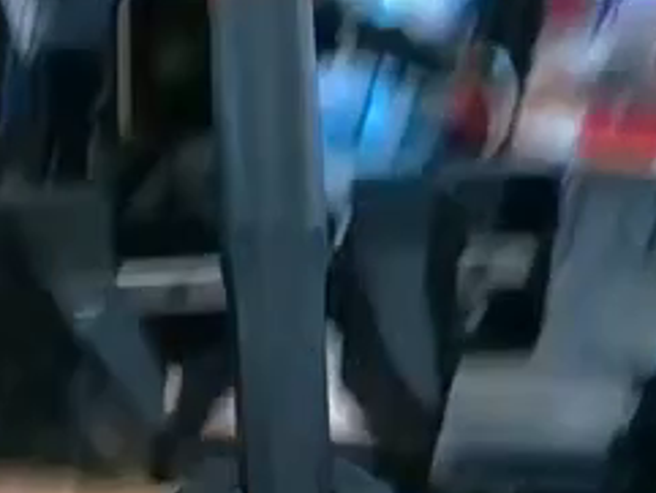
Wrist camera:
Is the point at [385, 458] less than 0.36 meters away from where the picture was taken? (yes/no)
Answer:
no
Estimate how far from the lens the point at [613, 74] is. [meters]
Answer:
3.741 meters
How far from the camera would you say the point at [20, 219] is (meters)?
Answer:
0.188 meters
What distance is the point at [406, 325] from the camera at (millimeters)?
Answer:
179 millimeters
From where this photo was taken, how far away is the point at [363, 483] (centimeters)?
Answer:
9.5 centimeters
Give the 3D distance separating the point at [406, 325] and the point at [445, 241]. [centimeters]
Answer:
4.4 centimeters
